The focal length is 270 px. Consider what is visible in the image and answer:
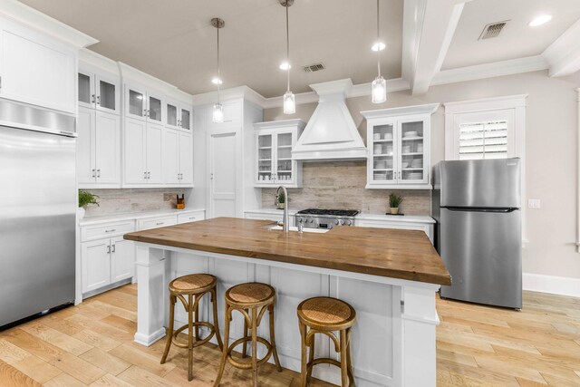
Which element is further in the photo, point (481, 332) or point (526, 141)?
point (526, 141)

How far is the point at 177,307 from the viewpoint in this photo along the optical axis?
239 cm

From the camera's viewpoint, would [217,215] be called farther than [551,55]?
Yes

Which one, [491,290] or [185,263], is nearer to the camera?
[185,263]

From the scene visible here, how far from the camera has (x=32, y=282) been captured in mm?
2592

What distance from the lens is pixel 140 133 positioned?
13.0ft

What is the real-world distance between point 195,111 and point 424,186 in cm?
405

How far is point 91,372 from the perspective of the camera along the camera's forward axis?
1908 millimetres

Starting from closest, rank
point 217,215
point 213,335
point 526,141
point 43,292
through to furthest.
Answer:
point 213,335
point 43,292
point 526,141
point 217,215

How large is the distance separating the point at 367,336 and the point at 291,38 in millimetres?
2899

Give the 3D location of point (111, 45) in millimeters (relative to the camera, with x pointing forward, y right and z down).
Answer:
(3105, -2069, -1716)

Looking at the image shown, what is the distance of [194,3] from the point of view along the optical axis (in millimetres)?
2375

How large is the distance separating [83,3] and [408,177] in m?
4.10

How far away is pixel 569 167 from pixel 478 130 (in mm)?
1079

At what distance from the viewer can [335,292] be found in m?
1.77

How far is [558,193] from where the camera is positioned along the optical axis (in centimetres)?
330

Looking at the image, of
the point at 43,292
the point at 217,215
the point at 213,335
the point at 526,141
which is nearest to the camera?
the point at 213,335

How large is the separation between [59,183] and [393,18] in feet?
12.2

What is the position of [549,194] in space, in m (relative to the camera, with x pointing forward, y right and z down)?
(3.34, 3.24, 0.01)

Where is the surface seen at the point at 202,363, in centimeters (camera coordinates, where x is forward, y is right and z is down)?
(201, -66, 128)

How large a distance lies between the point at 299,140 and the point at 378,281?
3190 mm

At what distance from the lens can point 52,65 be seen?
9.00ft

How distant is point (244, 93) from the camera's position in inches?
173
